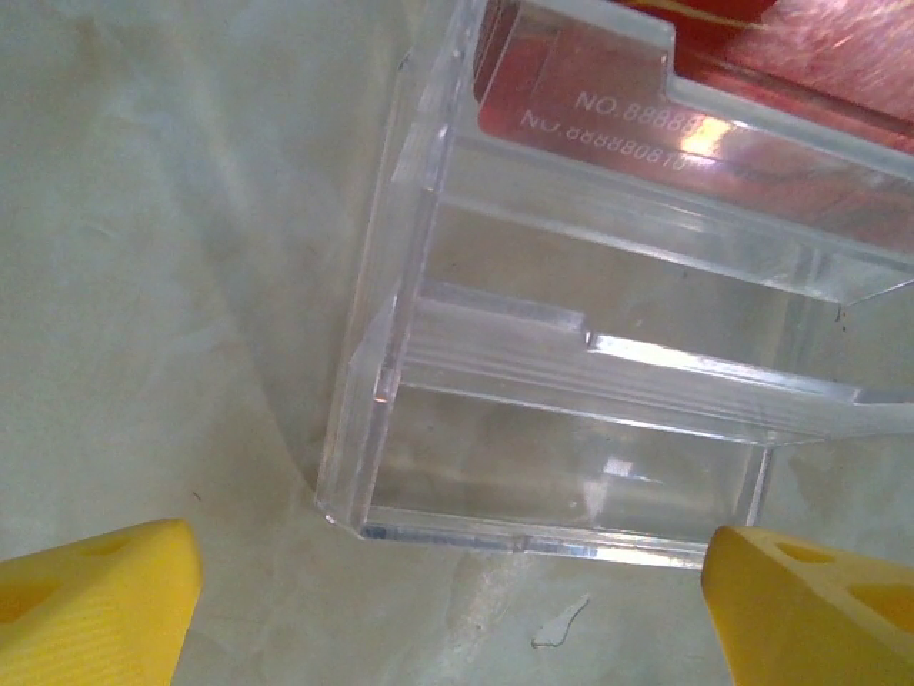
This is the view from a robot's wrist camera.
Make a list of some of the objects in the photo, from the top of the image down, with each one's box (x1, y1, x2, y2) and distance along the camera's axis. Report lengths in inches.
- clear acrylic box: [317, 0, 914, 567]; 4.9 in
- red card: [476, 0, 914, 252]; 2.9 in

